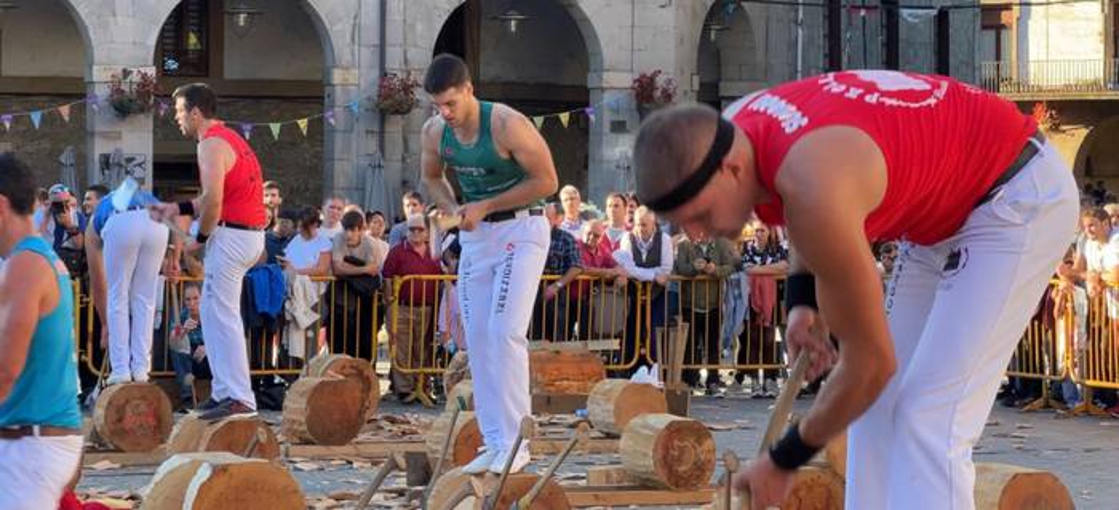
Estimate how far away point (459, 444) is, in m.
11.754
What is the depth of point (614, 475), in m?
11.711
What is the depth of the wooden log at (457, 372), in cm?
1604.7
